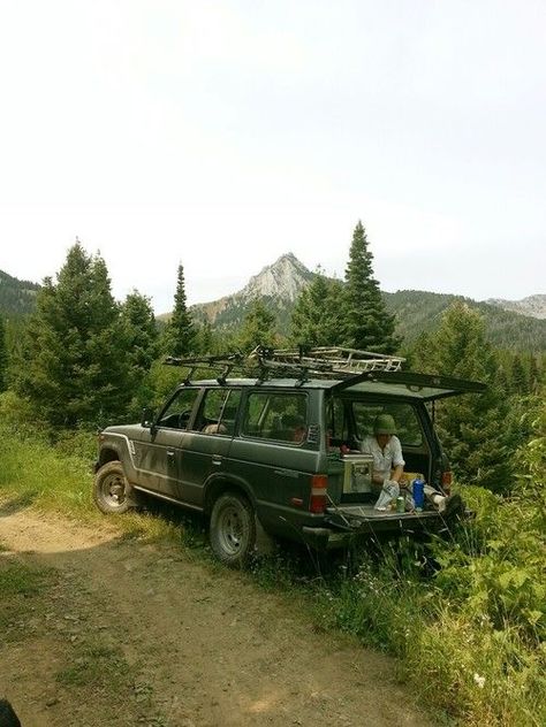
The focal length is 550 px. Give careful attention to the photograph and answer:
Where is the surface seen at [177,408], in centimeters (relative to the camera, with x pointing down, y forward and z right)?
(66, 791, -138)

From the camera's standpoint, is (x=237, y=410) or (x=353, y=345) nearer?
(x=237, y=410)

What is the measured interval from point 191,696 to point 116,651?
0.91 metres

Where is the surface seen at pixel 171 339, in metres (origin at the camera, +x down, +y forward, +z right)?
(-1.56, 36.16, -6.76)

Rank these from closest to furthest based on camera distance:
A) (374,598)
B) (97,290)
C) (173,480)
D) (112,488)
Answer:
(374,598), (173,480), (112,488), (97,290)

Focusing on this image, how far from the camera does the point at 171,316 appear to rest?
128ft

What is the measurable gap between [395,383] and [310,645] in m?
2.49

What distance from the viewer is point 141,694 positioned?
3.85 m

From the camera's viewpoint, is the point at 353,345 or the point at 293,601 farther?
the point at 353,345

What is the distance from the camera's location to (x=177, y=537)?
7223mm

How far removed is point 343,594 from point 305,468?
118 centimetres

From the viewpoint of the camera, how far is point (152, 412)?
26.6ft

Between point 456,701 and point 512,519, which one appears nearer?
point 456,701

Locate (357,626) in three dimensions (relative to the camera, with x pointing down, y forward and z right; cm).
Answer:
(224, 465, 72)

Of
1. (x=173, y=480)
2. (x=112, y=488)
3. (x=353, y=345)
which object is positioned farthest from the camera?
(x=353, y=345)

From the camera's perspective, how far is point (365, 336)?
92.0 ft

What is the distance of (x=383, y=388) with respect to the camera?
6.11 m

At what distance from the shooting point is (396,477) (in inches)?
241

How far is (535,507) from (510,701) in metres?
1.83

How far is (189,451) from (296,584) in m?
2.20

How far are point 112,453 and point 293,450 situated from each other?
4.52 meters

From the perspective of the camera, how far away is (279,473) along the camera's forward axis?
5.56 meters

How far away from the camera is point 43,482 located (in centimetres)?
1031
